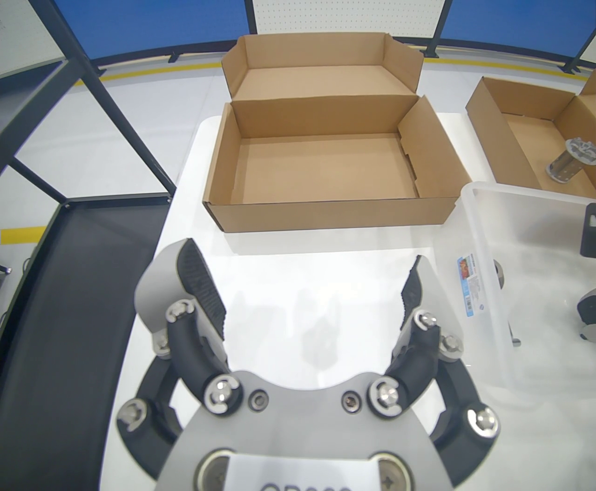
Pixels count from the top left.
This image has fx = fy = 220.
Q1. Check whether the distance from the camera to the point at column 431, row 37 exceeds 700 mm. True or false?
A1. True

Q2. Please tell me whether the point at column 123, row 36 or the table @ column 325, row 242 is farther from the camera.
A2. The point at column 123, row 36

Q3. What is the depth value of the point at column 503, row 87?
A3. 382 mm

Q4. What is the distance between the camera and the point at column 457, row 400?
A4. 68 mm

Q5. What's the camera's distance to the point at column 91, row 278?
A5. 430 mm

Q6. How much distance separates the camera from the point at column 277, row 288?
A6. 276 mm

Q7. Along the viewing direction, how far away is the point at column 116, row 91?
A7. 1502 mm

